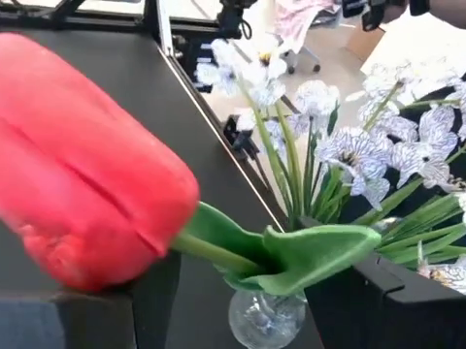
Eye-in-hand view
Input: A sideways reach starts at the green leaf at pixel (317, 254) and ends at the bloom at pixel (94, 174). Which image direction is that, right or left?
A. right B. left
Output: B. left
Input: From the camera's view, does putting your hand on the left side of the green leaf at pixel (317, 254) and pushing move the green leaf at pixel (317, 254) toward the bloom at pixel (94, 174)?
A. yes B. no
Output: B. no
